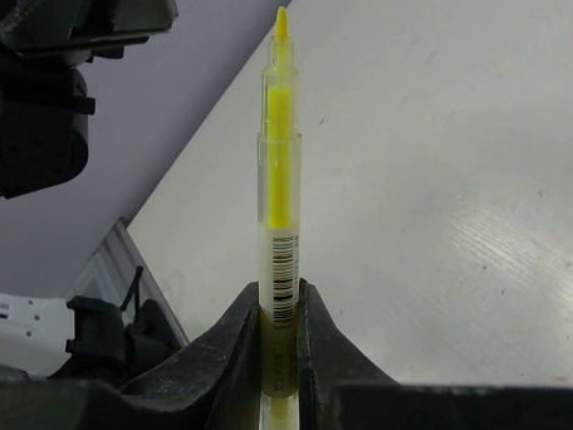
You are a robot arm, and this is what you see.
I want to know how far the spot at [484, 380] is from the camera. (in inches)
14.8 inches

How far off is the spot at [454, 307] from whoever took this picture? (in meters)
0.413 meters

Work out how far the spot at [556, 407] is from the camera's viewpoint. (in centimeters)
3.1 centimeters

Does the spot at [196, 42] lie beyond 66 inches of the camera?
nope

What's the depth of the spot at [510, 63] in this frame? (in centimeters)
46.9 centimeters

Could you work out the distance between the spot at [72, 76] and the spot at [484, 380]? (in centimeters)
35.9 centimeters

